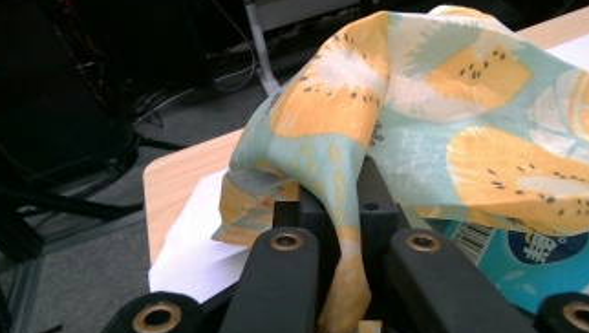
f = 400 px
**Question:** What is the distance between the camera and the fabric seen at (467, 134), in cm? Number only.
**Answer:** 14.4

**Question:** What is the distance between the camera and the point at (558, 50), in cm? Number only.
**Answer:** 51.8

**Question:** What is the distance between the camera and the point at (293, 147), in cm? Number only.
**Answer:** 10.2

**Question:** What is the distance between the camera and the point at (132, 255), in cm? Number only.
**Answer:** 123.6

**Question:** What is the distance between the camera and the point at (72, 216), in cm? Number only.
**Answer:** 142.2

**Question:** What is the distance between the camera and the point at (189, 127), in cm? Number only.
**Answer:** 175.4

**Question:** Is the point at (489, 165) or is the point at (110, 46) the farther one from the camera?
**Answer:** point at (110, 46)

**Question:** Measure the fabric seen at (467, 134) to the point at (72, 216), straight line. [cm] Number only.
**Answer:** 154.8

